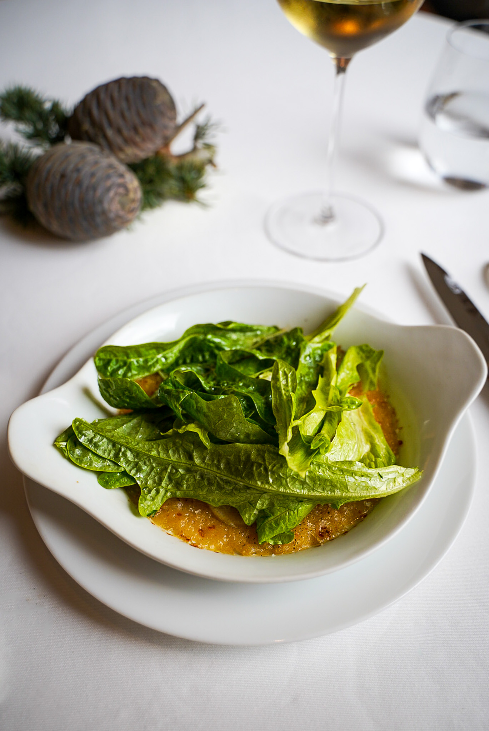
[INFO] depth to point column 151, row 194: 0.66 m
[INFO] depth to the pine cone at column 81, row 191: 0.57 m
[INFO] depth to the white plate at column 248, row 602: 0.39 m
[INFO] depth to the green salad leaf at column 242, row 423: 0.40 m
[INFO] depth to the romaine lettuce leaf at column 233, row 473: 0.39 m
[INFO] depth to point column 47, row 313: 0.57 m
